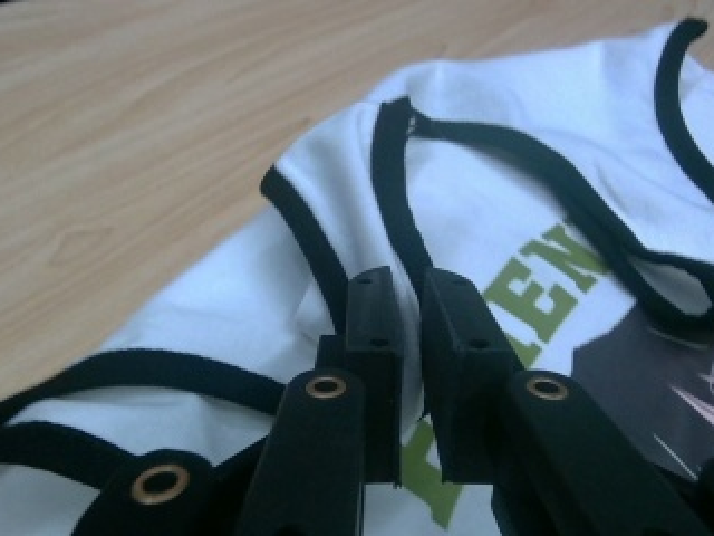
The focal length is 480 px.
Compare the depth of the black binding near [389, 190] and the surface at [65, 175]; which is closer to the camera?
the black binding near [389, 190]
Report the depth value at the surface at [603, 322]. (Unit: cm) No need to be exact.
14 cm
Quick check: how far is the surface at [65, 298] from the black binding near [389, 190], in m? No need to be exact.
0.10 m
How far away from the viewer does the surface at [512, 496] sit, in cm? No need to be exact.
7 cm
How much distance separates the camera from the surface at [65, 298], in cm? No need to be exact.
14 cm
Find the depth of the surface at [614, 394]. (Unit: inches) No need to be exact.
5 in
